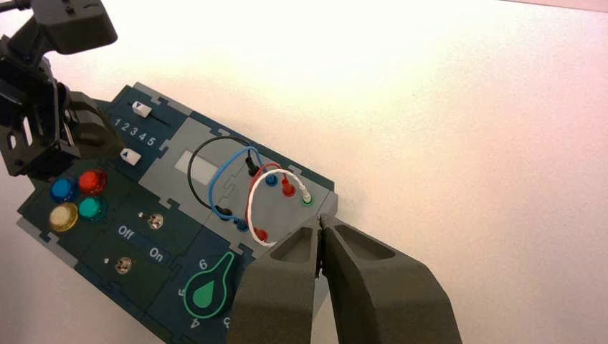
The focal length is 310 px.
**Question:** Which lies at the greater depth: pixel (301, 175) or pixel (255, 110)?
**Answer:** pixel (255, 110)

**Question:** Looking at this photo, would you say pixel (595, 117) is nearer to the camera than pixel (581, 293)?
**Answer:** No.

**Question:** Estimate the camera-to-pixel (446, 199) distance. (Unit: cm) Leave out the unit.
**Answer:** 39

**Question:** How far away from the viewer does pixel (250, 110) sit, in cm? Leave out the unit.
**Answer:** 47

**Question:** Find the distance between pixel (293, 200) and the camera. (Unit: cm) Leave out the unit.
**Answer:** 32

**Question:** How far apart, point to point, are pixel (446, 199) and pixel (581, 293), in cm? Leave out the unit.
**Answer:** 17

